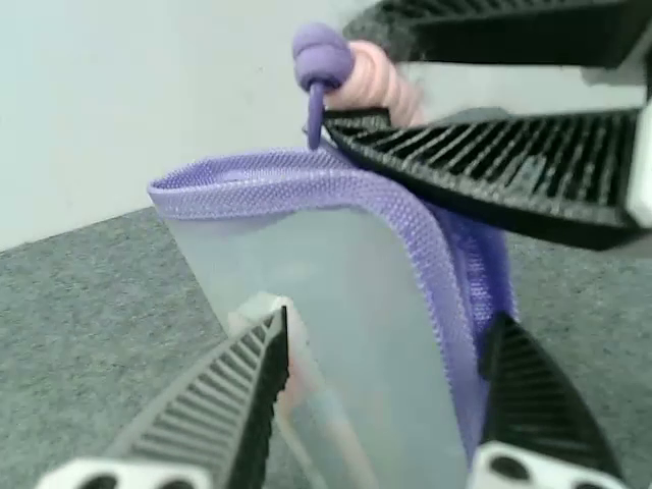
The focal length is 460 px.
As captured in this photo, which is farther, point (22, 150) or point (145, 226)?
point (145, 226)

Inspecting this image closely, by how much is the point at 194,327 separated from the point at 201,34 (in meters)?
0.31

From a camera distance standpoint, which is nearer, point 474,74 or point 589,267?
point 589,267

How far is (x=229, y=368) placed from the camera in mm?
96

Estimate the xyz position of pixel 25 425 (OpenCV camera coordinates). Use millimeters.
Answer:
(-200, 121, 308)

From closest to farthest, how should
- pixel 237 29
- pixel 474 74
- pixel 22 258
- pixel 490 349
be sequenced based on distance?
pixel 490 349 → pixel 22 258 → pixel 237 29 → pixel 474 74

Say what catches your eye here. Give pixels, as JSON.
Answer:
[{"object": "pouch", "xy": [336, 307]}]

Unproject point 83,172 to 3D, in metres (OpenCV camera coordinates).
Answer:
(-0.249, -0.075, 0.479)

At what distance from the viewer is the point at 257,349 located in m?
0.10

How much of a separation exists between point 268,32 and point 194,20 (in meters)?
0.09

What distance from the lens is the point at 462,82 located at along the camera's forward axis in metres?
0.76

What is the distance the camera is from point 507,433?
0.09m

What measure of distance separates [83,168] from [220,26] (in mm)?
207

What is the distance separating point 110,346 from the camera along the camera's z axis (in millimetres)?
364

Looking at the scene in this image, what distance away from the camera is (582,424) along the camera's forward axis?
86 mm

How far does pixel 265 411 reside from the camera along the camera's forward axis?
0.316 feet

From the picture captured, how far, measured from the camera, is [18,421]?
1.017ft

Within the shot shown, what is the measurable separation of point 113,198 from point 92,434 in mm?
283
